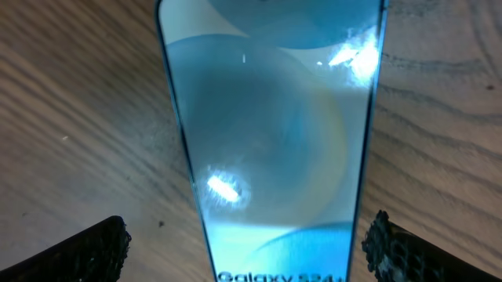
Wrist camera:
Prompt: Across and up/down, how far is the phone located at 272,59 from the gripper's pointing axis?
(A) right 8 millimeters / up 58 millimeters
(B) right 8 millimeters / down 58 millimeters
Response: (A)

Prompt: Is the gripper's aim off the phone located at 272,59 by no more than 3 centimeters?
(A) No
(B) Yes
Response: (A)

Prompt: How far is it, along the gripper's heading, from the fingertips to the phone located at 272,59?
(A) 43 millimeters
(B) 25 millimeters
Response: (B)

